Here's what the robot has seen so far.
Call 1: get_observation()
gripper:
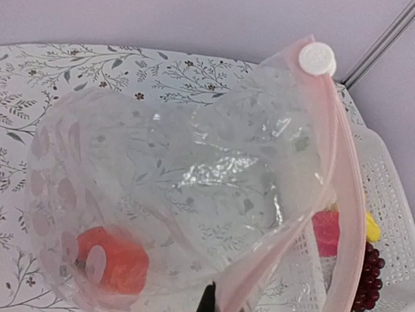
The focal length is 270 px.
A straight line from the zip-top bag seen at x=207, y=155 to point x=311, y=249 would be 211 mm long.
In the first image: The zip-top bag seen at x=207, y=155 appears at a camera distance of 419 mm.
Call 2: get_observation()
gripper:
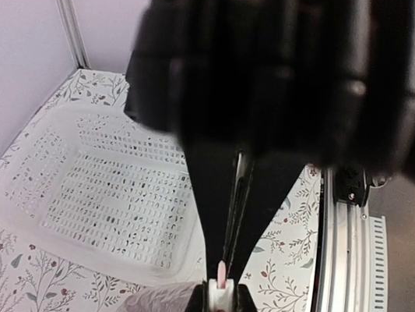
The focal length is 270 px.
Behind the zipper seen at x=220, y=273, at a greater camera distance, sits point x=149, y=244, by 312 mm.
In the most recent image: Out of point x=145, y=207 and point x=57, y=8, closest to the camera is point x=145, y=207.
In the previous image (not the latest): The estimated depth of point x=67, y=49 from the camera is 449 mm.
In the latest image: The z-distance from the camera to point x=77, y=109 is 459 mm.
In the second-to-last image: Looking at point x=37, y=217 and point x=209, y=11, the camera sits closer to point x=37, y=217.
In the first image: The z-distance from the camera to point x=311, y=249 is 295 mm.
